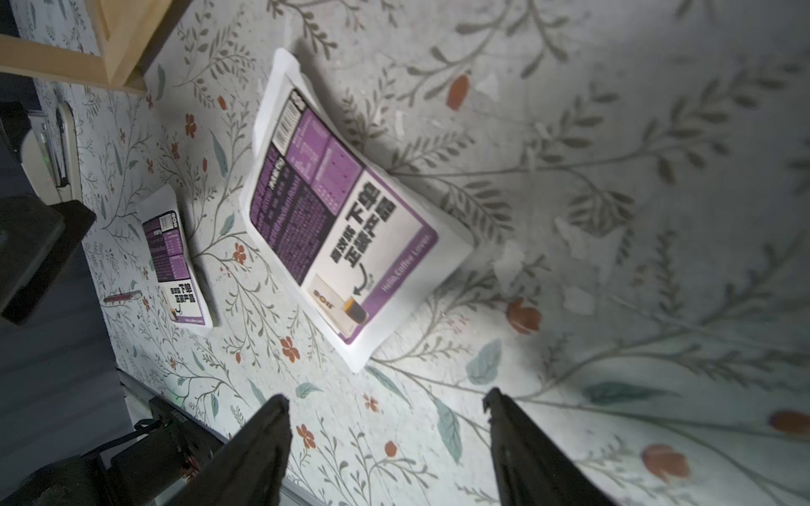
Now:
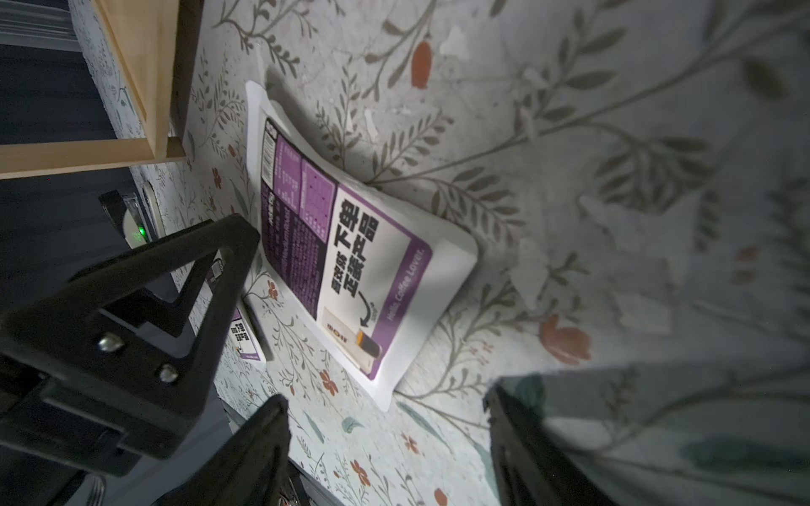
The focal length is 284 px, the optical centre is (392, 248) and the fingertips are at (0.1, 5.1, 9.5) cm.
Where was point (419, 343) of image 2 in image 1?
[405, 314]
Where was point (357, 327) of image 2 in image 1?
[348, 295]
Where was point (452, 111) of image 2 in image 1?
[475, 134]
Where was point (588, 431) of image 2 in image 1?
[527, 382]
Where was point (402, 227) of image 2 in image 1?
[417, 214]
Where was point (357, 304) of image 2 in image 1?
[355, 274]
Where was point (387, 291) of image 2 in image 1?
[388, 265]
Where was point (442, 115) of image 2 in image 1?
[466, 135]
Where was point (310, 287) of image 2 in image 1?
[304, 254]
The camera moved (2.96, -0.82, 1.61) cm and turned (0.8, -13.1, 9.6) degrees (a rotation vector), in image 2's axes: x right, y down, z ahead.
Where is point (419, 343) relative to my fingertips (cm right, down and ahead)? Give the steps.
In image 1: (405, 314)
Lens distortion: small
Without the rotation = (405, 314) rotated by (-0.8, 13.1, -9.6) degrees = (484, 312)
Disparity in x = 484 - 419 = 65 px
Pixels from centre = 484 - 392 = 92 px
Depth = (focal length * move right - pixels from centre * move ahead) / disparity = (284 * 2.96 - 92 * 1.61) / 65 = (840.64 - 148.12) / 65 = 692.52 / 65 = 10.7 cm
Right of the camera ≈ 1.0 cm
Down from the camera ≈ 3.4 cm
From the fingertips = (right, down, depth) - fingertips = (1.0, 3.4, 10.7) - (0.1, 5.1, 9.5) = (0.9, -1.7, 1.2) cm
Between the fingers? no
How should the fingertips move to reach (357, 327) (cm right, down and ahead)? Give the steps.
In image 1: (348, 295)
Lens distortion: small
Without the rotation = (348, 295) rotated by (-0.8, 13.1, -9.6) degrees = (422, 300)
Disparity in x = 422 - 357 = 65 px
Pixels from centre = 422 - 392 = 30 px
Depth = (focal length * move right - pixels from centre * move ahead) / disparity = (284 * 2.96 - 30 * 1.61) / 65 = (840.64 - 48.3) / 65 = 792.34 / 65 = 12.2 cm
Right of the camera ≈ -1.5 cm
Down from the camera ≈ 3.2 cm
From the fingertips = (right, down, depth) - fingertips = (-1.5, 3.2, 12.2) - (0.1, 5.1, 9.5) = (-1.6, -1.9, 2.7) cm
Between the fingers? no
